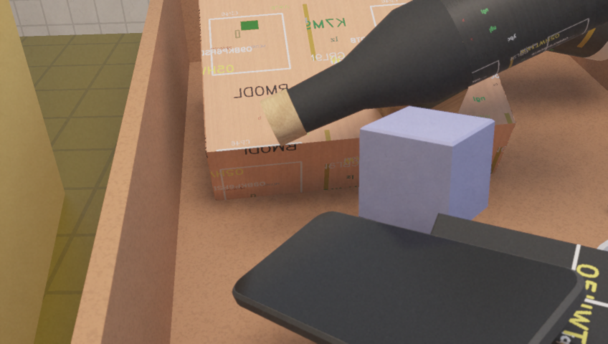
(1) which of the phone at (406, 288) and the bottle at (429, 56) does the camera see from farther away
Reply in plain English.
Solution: Of the phone at (406, 288) and the bottle at (429, 56), the one with the larger depth is the bottle.
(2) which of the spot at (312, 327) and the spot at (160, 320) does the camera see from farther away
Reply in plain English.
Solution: Of the spot at (312, 327) and the spot at (160, 320), the one with the larger depth is the spot at (160, 320).
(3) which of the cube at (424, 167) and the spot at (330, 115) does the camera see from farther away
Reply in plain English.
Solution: Of the cube at (424, 167) and the spot at (330, 115), the one with the larger depth is the spot at (330, 115).
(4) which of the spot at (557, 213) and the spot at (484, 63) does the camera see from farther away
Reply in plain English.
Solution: Of the spot at (557, 213) and the spot at (484, 63), the one with the larger depth is the spot at (557, 213).
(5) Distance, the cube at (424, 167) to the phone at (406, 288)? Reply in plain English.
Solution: The Euclidean distance from the cube at (424, 167) to the phone at (406, 288) measures 6.6 centimetres.
